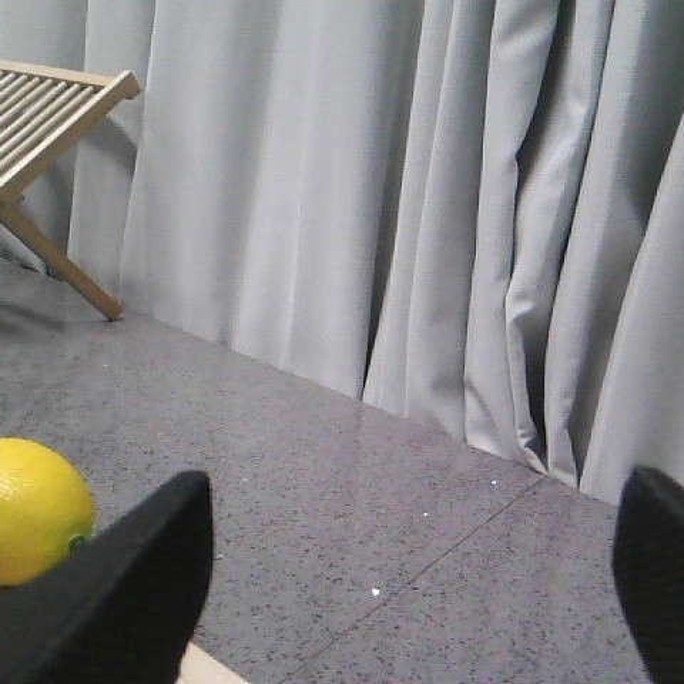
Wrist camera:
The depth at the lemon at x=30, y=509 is 0.31 metres.
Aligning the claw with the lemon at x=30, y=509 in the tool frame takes 0.17 metres to the left and 0.11 metres down.
